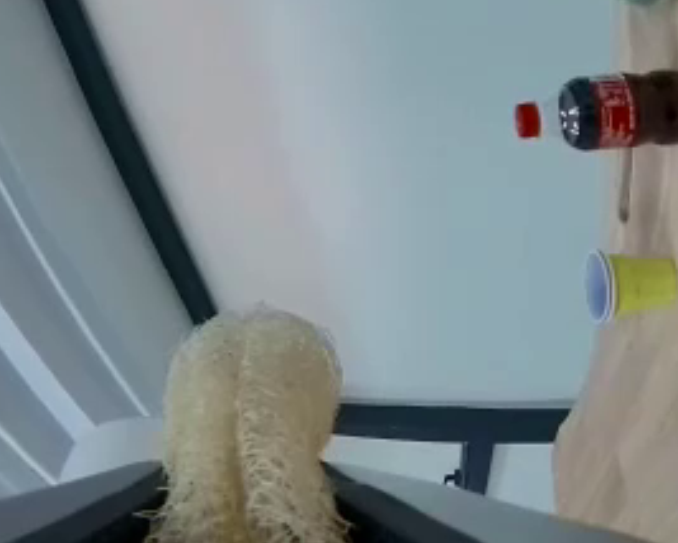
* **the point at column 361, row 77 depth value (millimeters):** 759
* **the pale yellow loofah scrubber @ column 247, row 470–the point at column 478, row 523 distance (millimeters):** 52
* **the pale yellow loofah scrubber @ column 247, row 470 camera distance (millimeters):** 82
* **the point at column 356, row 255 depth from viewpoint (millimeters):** 1011
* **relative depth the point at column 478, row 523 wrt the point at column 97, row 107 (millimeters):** -769
